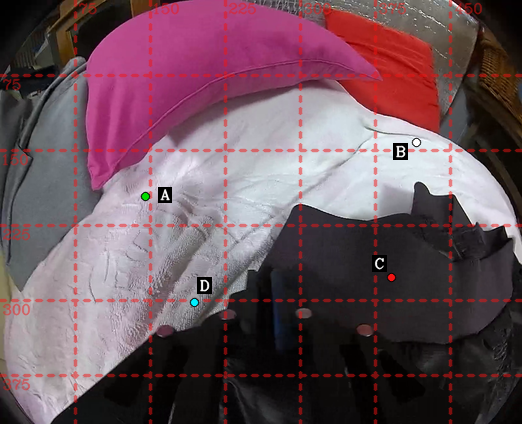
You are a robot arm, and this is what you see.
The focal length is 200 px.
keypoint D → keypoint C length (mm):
166
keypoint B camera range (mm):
305
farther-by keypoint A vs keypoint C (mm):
98
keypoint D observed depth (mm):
153
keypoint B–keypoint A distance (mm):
510
